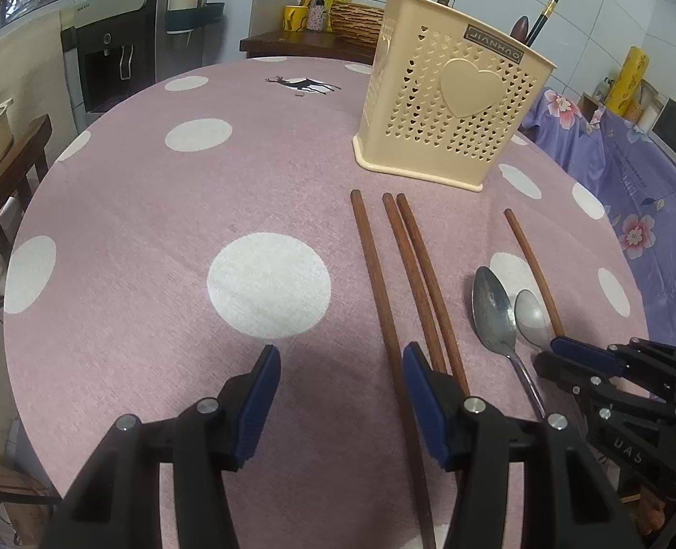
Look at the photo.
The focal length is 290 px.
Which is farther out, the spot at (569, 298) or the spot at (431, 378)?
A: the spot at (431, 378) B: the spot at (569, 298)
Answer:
B
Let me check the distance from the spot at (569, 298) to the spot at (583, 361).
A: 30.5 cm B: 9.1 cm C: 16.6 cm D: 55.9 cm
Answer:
B
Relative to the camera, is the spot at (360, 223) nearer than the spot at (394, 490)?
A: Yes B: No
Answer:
B
